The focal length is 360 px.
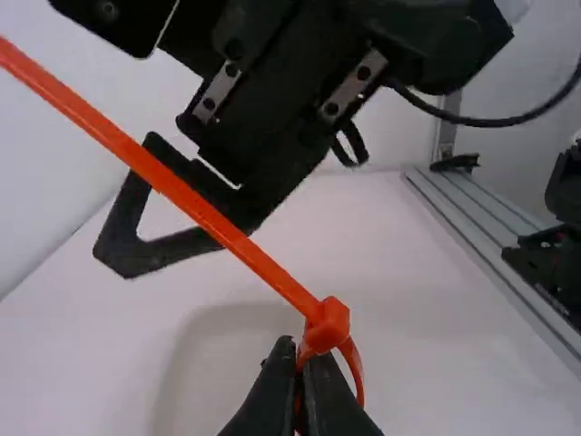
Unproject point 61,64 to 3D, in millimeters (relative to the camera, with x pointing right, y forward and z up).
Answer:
(-453, 671, 301)

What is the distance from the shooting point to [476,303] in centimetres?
43.6

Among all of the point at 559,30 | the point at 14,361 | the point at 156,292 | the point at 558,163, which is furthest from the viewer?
the point at 559,30

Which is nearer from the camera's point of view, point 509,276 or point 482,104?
point 509,276

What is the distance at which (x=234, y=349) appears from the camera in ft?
1.25

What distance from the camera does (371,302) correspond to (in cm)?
44.8

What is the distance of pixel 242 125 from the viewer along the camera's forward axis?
16.0 centimetres

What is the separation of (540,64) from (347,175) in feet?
1.58

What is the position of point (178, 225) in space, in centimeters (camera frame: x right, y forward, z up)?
(-22.7, 67.0, -0.8)

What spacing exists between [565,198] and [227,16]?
0.34 metres

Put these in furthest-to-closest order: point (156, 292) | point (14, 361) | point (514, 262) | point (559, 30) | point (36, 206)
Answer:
point (559, 30), point (36, 206), point (156, 292), point (514, 262), point (14, 361)

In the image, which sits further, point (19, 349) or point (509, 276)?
point (509, 276)

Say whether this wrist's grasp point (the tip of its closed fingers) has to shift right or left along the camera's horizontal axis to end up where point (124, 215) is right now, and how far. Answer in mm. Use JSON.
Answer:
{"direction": "left", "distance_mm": 59}

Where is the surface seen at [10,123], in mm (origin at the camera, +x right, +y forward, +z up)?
(-437, 533, 150)

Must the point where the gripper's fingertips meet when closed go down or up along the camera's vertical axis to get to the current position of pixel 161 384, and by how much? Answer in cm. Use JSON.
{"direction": "down", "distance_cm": 12.6}

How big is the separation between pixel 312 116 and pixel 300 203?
58.8cm

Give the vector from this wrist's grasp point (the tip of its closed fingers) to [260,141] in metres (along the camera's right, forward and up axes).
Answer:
(-0.017, 0.067, 0.071)

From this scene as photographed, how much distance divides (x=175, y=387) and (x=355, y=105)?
0.32 metres

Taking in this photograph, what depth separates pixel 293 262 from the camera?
0.54 m

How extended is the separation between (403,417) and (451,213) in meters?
0.40

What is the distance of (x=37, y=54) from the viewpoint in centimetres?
61.1

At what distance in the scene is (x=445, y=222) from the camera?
617 mm

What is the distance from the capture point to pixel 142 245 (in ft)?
0.39

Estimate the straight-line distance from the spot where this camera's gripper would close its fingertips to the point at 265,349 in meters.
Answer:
0.31

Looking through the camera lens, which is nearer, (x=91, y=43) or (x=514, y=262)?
(x=514, y=262)

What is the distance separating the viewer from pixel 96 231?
661mm

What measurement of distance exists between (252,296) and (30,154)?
442 millimetres
